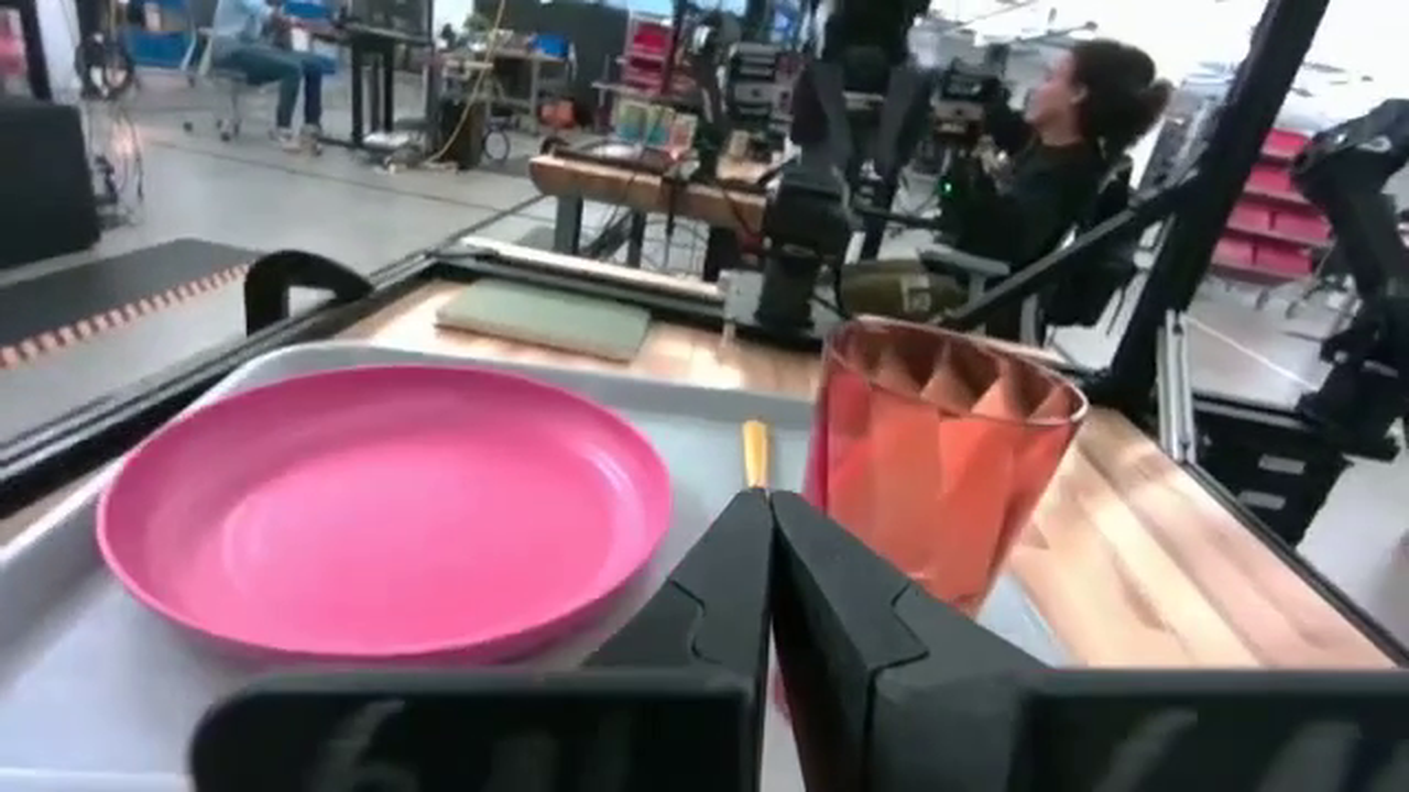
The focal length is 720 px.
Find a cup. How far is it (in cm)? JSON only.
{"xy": [947, 419], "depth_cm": 21.2}
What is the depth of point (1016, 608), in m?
0.374
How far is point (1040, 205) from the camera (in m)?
1.854
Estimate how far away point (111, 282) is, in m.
2.851
